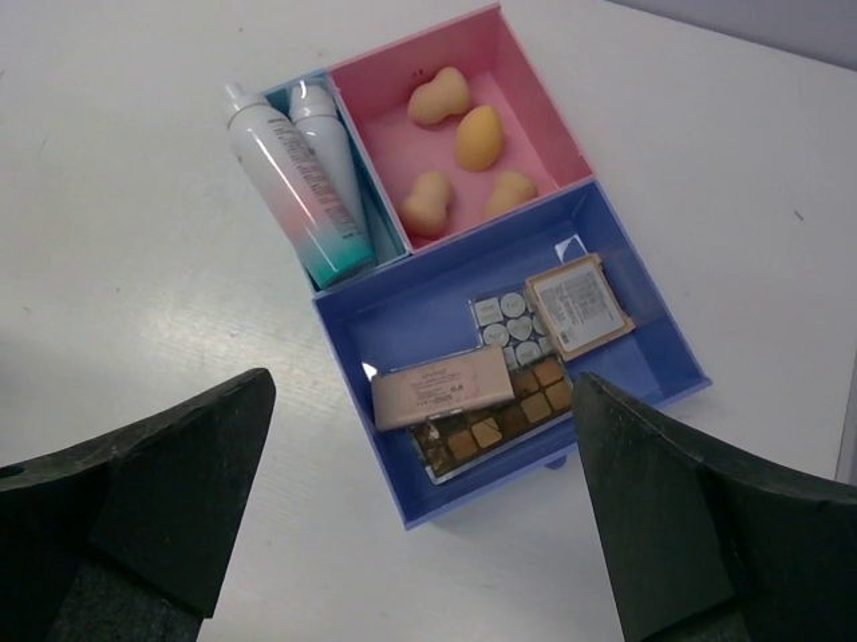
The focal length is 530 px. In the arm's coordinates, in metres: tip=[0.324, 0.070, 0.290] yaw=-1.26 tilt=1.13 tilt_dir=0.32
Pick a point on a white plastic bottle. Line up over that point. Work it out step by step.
White plastic bottle: at (331, 246)
Going straight down, the gripper lands at: (437, 430)
Gap right in the picture: about -0.069 m
Gap up in the picture: about 0.112 m
Picture right, in the arm's axes = (cos(yaw), sin(yaw)) = (cos(-1.26), sin(-1.26)) = (0.306, -0.952)
Picture up, in the arm's axes = (-sin(yaw), cos(yaw)) = (0.952, 0.306)
Move = gap right * picture right + gap up * picture up = -0.069 * (0.306, -0.952) + 0.112 * (0.952, 0.306) = (0.086, 0.100) m
Goal = tip + move = (0.324, 0.070) + (0.086, 0.100) = (0.410, 0.170) m
Length of the move = sqrt(0.086^2 + 0.100^2) = 0.132 m
Lined up before the move (within 0.02 m)? 0.132 >= 0.02, so no
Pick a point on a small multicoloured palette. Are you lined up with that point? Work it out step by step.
Small multicoloured palette: at (506, 320)
Going straight down, the gripper lands at: (437, 430)
Gap right in the picture: about 0.054 m
Gap up in the picture: about 0.086 m
Picture right, in the arm's axes = (cos(yaw), sin(yaw)) = (cos(-1.26), sin(-1.26)) = (0.306, -0.952)
Picture up, in the arm's axes = (-sin(yaw), cos(yaw)) = (0.952, 0.306)
Move = gap right * picture right + gap up * picture up = 0.054 * (0.306, -0.952) + 0.086 * (0.952, 0.306) = (0.098, -0.025) m
Goal = tip + move = (0.324, 0.070) + (0.098, -0.025) = (0.422, 0.045) m
Length of the move = sqrt(0.098^2 + (-0.025)^2) = 0.101 m
Lined up (within 0.02 m)? 0.101 >= 0.02, so no
